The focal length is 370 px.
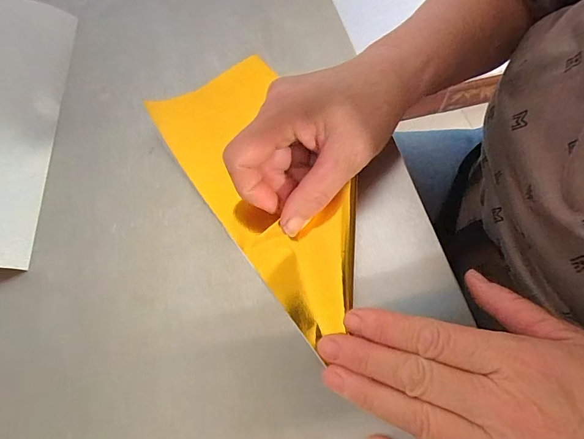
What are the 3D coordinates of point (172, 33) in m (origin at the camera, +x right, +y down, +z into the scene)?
(-0.108, -0.168, 0.335)

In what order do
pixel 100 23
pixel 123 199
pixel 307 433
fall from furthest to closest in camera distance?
pixel 100 23, pixel 123 199, pixel 307 433

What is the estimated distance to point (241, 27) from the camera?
13.08 inches

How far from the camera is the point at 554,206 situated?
216 mm

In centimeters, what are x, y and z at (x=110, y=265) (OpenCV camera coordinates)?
(-12.2, 3.1, 24.9)

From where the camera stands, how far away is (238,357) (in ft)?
0.717

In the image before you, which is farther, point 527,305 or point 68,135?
point 68,135

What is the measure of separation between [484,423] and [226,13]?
1.188ft

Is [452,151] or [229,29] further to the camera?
[452,151]

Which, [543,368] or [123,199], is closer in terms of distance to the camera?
[543,368]

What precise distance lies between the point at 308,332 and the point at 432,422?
0.078 m

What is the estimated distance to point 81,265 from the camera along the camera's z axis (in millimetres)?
250

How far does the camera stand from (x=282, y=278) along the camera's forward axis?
0.235 metres

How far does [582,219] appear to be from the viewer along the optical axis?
0.665 ft

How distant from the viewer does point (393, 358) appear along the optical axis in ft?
0.636

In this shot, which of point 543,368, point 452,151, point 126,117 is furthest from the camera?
point 452,151

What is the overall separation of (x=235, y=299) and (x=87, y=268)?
0.105m

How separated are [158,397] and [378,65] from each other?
0.232 metres

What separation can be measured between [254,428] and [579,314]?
20.3 cm

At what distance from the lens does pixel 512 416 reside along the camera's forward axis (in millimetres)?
165

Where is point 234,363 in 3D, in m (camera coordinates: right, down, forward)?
(-0.034, 0.084, 0.218)

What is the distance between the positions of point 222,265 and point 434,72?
187mm

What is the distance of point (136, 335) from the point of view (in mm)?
225
